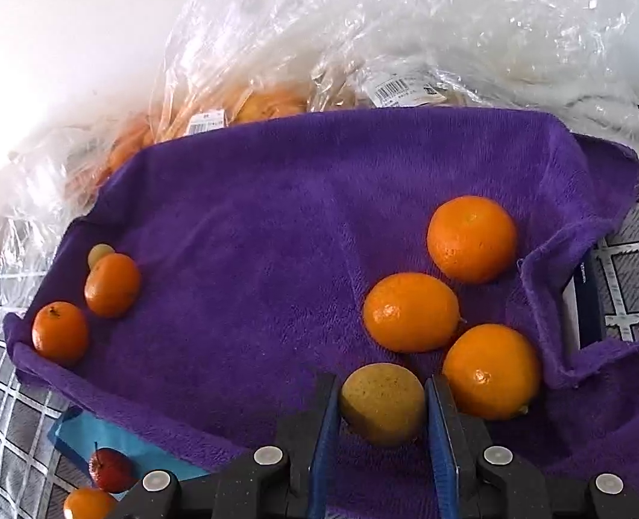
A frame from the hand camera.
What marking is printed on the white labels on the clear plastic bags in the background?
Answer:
A barcode
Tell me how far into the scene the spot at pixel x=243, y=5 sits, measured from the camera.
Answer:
About 281 millimeters.
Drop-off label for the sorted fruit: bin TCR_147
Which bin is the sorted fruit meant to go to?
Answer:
The sorted fruit is meant to go to bin TCR_147.
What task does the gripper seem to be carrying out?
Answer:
It seems to be picking up or placing a round fruit on a cloth.
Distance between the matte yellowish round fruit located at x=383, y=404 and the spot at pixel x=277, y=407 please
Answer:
About 61 millimeters.
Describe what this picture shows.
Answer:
A gripper holds a dull yellowish-brown round fruit over a purple cloth with several orange fruits on it, with clear plastic bags behind and a small red fruit at the lower left.
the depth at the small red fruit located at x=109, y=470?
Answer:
About 134 millimeters.
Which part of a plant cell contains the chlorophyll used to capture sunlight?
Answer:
Chlorophyll is contained in the chloroplasts.
